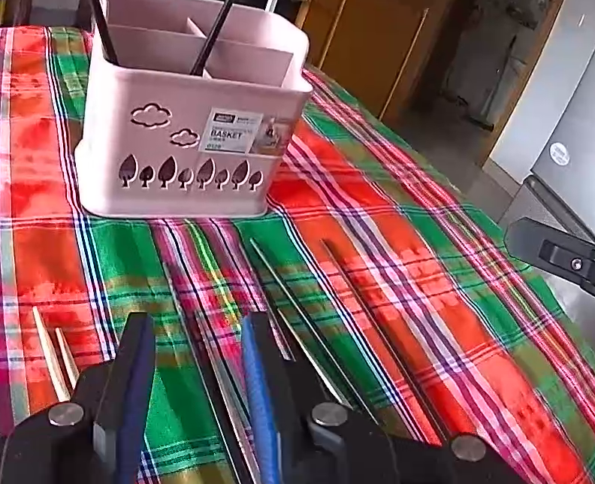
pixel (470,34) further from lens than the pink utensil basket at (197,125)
yep

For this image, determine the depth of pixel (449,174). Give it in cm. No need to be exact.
265 centimeters

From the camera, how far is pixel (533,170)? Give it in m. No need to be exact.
1.06 meters

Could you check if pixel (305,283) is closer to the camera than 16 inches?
yep

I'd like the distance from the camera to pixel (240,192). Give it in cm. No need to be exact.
35 centimeters

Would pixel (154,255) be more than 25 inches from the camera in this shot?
nope

